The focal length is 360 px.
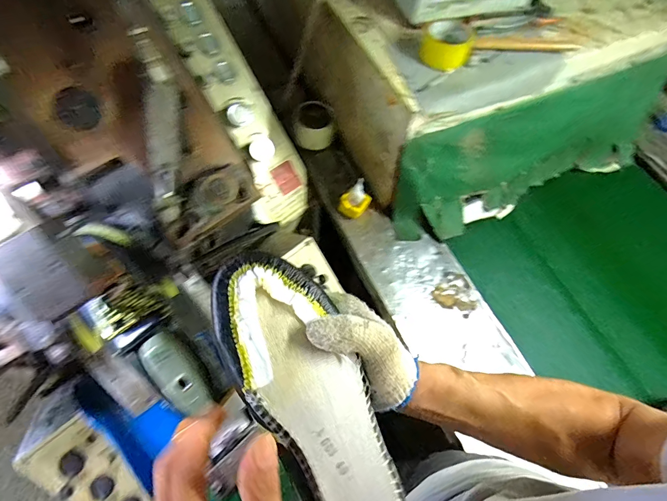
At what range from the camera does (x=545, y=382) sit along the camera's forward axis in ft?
1.18

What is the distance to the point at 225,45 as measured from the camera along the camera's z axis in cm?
89.3

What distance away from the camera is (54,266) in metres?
0.27

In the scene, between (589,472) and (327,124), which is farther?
(327,124)

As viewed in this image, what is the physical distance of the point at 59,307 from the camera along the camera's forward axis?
27.8 cm

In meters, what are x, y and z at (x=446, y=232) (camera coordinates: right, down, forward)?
(0.299, -0.047, 0.945)

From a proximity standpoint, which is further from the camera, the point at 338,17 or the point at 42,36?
the point at 338,17

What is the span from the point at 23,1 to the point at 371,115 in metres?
0.60

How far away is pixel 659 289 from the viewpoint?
104.5 centimetres

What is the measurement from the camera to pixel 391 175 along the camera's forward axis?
33.13 inches

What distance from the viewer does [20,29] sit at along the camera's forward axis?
36.7 centimetres

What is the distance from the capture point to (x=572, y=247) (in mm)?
1039

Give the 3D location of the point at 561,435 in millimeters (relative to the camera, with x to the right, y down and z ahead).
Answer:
(213, 173, 333)

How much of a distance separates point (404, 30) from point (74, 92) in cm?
63.1

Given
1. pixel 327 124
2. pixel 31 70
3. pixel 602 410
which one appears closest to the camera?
pixel 602 410

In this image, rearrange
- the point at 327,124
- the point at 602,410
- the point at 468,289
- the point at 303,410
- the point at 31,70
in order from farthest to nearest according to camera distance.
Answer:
1. the point at 327,124
2. the point at 468,289
3. the point at 31,70
4. the point at 602,410
5. the point at 303,410

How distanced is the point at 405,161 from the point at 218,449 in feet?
2.12

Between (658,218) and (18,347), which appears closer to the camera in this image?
(18,347)

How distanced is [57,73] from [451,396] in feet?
1.70

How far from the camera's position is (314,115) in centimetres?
102.9

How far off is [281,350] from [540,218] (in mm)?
1058

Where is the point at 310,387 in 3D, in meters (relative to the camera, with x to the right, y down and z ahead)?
(-0.018, 0.103, 0.268)

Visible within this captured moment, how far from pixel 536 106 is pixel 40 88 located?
35.68 inches
